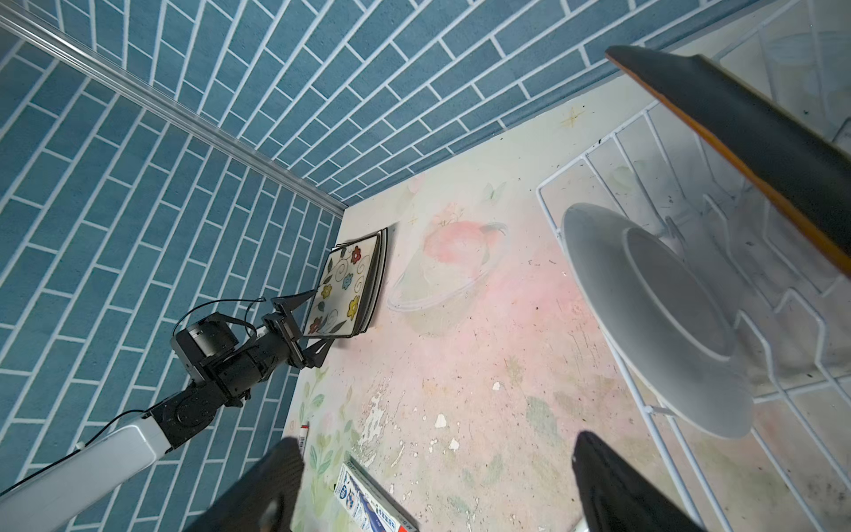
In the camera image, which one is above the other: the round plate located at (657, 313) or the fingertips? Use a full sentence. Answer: In the camera image, the round plate located at (657, 313) is above the fingertips.
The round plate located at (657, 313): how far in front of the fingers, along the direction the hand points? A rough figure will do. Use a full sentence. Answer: The approach depth from the fingertips to the round plate located at (657, 313) is about 0.09 metres.
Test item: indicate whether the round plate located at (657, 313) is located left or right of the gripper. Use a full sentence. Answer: Horizontally, the round plate located at (657, 313) is offset from the gripper to the right.
